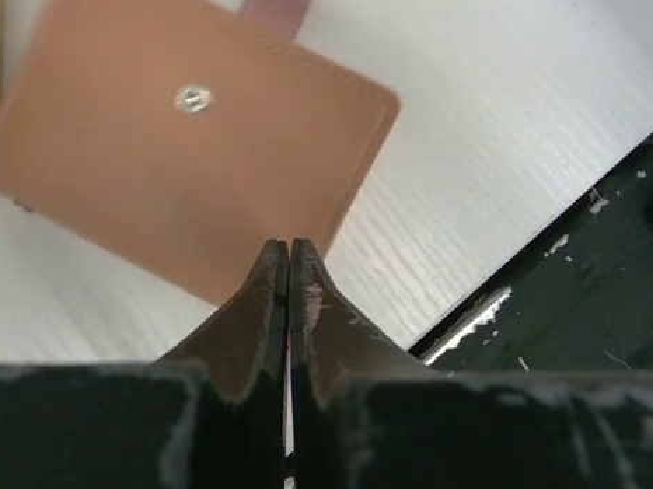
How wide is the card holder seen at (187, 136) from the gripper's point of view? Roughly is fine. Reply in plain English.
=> The width across the card holder seen at (187, 136) works out to 11 cm.
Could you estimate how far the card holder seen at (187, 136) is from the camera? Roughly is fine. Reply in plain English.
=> The camera sees the card holder seen at (187, 136) at a depth of 18 cm.
